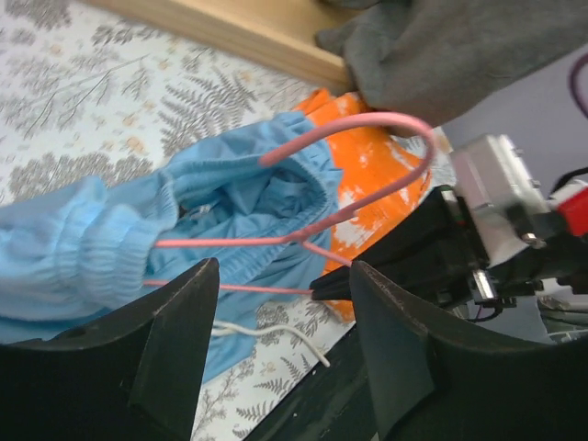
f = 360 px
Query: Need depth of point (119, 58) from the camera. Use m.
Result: Depth: 0.395m.
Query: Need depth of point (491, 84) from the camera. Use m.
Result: Depth: 0.383m.
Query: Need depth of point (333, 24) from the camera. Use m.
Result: Depth: 0.592m.
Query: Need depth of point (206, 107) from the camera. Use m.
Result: Depth: 0.437m.
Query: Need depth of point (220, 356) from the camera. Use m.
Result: Depth: 0.356m.
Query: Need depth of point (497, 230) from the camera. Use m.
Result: Depth: 0.205m.
